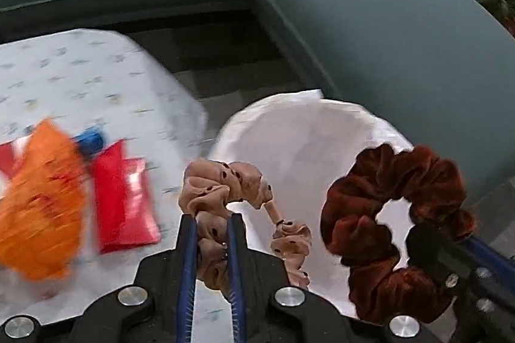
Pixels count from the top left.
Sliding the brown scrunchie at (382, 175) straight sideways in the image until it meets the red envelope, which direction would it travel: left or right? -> Left.
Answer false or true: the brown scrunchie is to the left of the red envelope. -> False.
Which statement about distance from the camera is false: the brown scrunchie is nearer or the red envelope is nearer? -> The red envelope is nearer.
